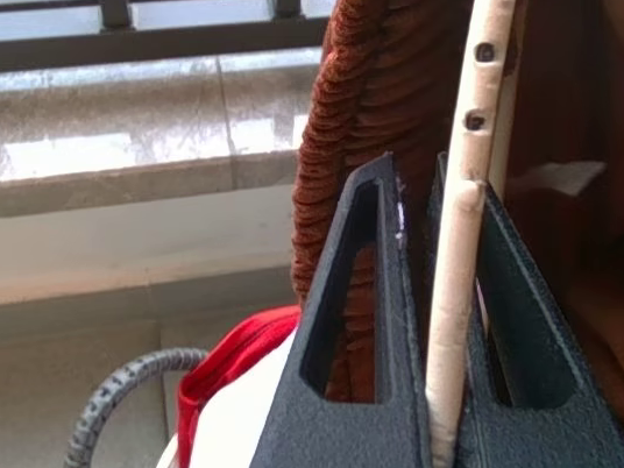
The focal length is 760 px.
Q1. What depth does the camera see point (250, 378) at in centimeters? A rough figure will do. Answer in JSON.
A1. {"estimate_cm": 37}

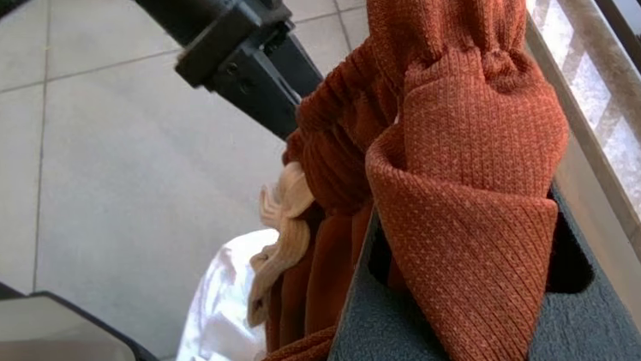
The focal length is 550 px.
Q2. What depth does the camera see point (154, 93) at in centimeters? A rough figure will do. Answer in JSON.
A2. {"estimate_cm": 115}

